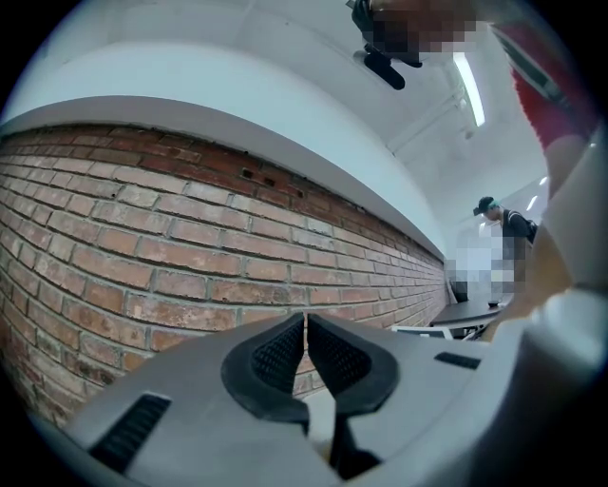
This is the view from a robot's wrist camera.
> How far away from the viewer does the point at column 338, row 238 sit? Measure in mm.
546 millimeters.
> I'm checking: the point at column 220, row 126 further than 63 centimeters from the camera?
No.
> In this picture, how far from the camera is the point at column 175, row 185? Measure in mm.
282 millimeters.
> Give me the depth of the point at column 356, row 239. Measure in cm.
61.6 centimeters.
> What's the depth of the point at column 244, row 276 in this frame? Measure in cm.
31.3 centimeters.
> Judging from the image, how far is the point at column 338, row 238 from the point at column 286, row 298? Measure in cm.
30.9 centimeters.
